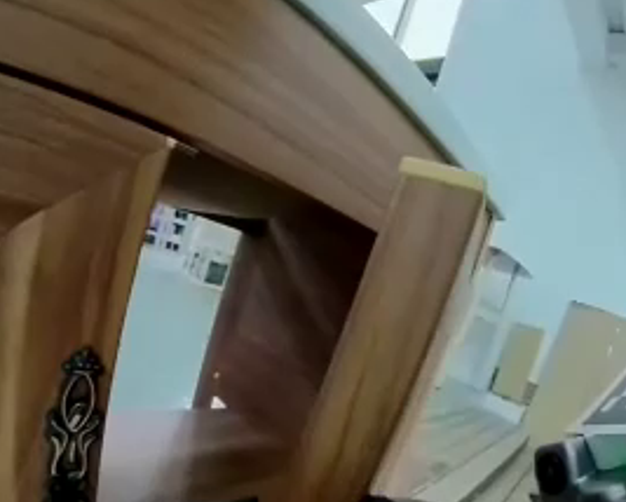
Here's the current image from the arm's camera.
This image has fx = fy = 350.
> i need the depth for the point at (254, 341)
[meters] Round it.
Maybe 0.51 meters.
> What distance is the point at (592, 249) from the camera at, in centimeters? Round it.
The camera is 187 centimeters from the point at (592, 249).
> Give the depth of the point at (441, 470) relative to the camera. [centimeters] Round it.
The depth is 90 centimeters.
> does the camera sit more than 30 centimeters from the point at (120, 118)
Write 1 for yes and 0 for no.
0
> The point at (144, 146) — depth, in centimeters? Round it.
I'd say 11 centimeters.
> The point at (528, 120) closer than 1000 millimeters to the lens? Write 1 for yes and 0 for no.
0
